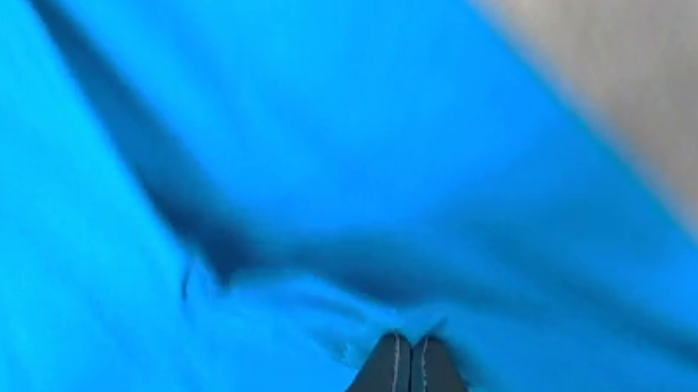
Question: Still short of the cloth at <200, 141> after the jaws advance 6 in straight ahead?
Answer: No

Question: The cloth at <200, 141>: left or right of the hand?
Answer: left

